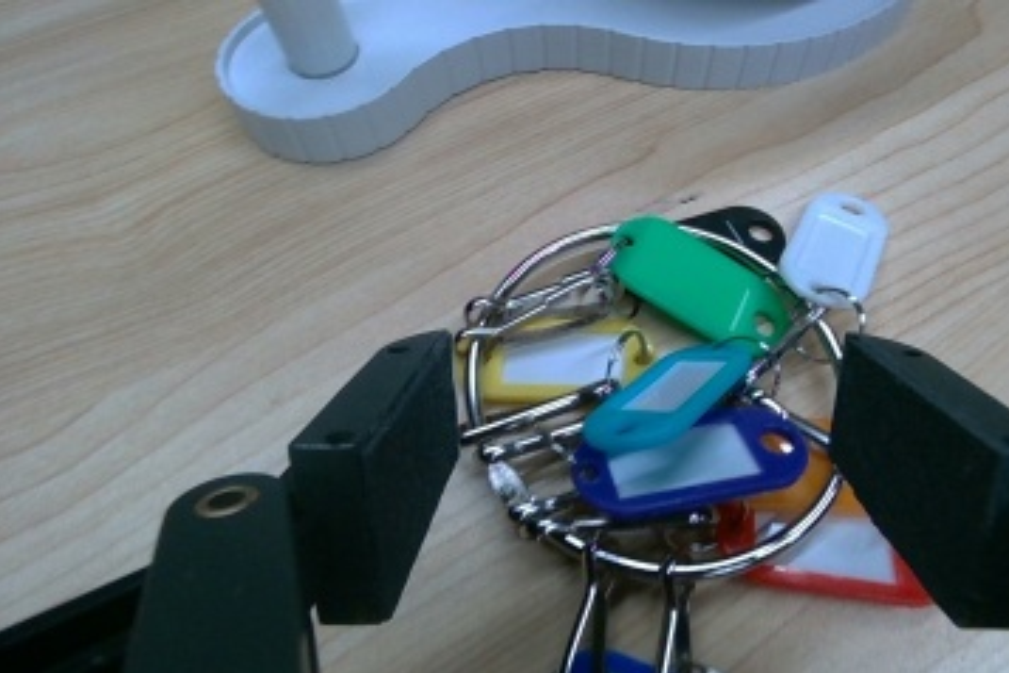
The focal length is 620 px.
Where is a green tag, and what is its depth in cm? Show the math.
Pixel: (702, 289)
Edge pixels: (613, 235), (780, 336)
Apparent span = √((780 - 613)² + (336 - 235)²) = 195 px
Actual span ≈ 4.7 cm
Depth = focal length · actual span / apparent span = 620 · 4.7 / 195 = 14.9 cm
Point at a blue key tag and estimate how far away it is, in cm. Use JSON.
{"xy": [651, 411], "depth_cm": 11.8}
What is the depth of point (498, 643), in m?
0.12
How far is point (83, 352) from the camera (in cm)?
14.6
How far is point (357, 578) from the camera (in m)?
0.07
